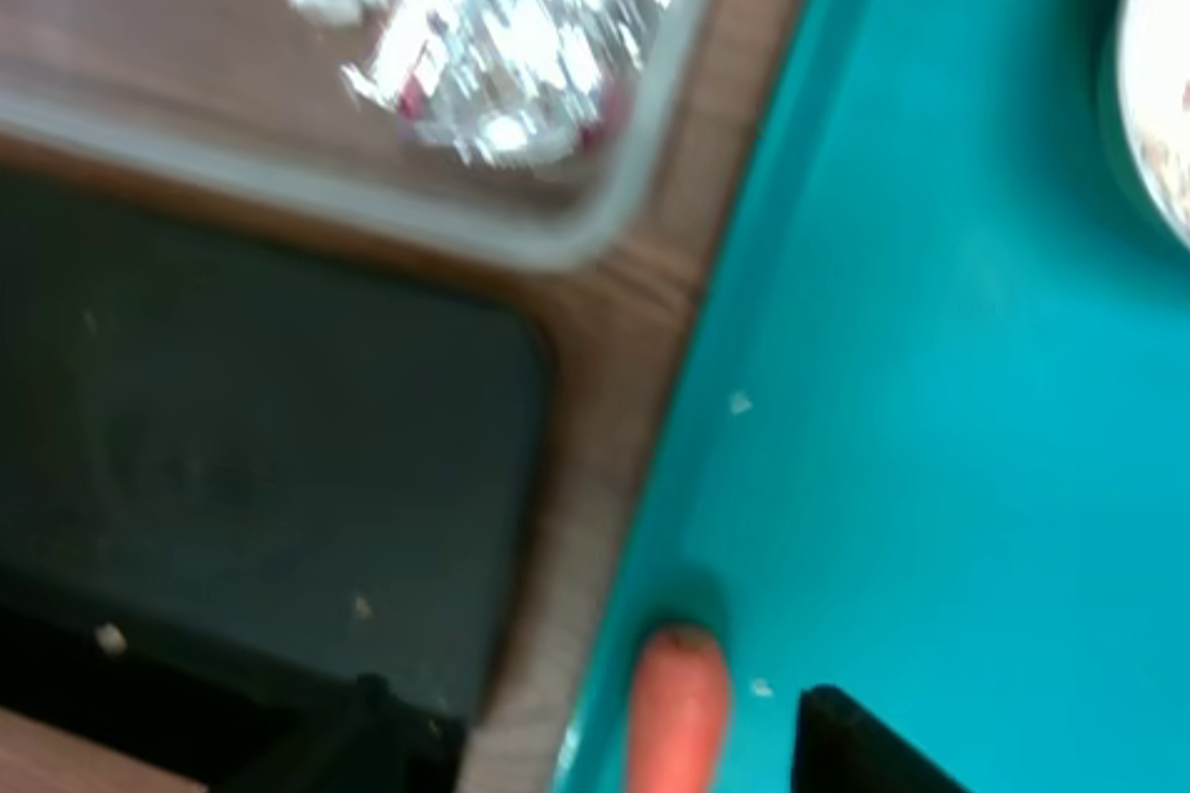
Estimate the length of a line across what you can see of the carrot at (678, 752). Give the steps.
Actual span ≈ 2.7 cm
Opposite edges: (629, 750), (717, 755)
Apparent span = √((717 - 629)² + (755 - 750)²) = 88 px
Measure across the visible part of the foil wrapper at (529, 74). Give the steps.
Actual span ≈ 9.3 cm
Opposite edges: (345, 74), (637, 74)
Apparent span = 637 - 345 = 292 px
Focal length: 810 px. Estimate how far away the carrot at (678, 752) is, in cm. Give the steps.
Distance from the camera = focal length × actual span / apparent span = 810 × 2.7 / 88 = 24.9 cm
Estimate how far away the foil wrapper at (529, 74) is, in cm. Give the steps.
Distance from the camera = focal length × actual span / apparent span = 810 × 9.3 / 292 = 25.8 cm
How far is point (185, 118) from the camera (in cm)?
26.9
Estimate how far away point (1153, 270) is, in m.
0.216
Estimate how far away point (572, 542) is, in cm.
27.0
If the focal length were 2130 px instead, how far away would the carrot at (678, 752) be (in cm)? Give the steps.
Distance from the camera = focal length × actual span / apparent span = 2130 × 2.7 / 88 = 65.4 cm
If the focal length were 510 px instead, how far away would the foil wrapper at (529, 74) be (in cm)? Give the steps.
Distance from the camera = focal length × actual span / apparent span = 510 × 9.3 / 292 = 16.2 cm
